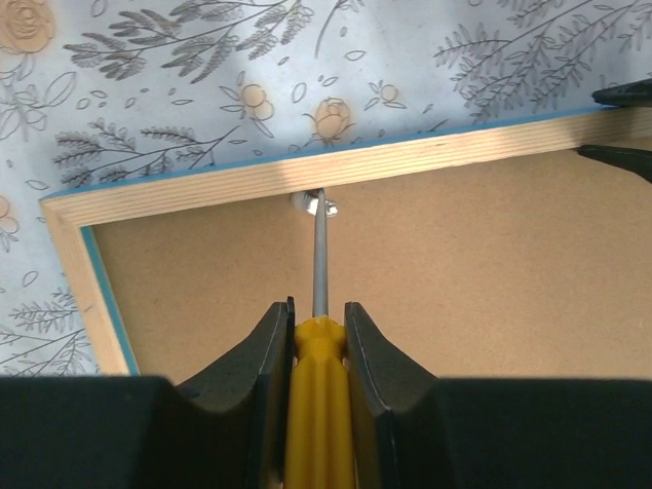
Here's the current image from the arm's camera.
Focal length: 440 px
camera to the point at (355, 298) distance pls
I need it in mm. 231
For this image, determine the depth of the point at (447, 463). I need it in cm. 3.1
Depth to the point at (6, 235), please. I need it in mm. 221
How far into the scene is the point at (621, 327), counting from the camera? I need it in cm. 24.6
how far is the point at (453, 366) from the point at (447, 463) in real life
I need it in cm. 23.1
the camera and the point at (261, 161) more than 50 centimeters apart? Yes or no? No
